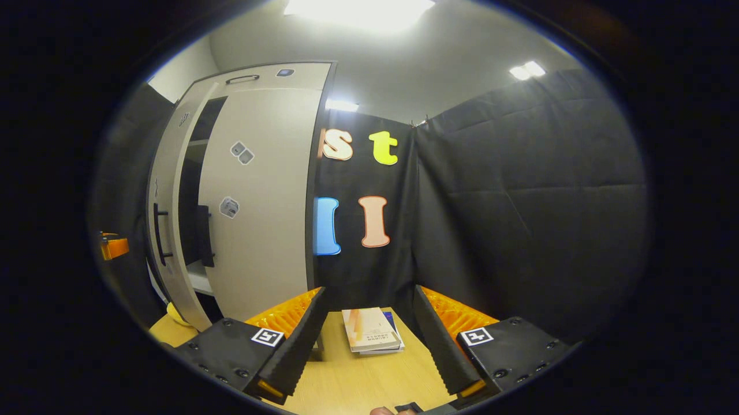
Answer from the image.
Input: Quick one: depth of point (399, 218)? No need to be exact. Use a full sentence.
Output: Measured from the camera, point (399, 218) is 112 centimetres away.
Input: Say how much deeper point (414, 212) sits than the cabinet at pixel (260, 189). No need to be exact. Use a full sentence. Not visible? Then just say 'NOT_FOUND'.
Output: Point (414, 212) is more remote from the camera than the cabinet at pixel (260, 189) by 81 centimetres.
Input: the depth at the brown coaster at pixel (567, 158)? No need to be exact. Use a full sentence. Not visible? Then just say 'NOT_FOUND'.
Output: NOT_FOUND
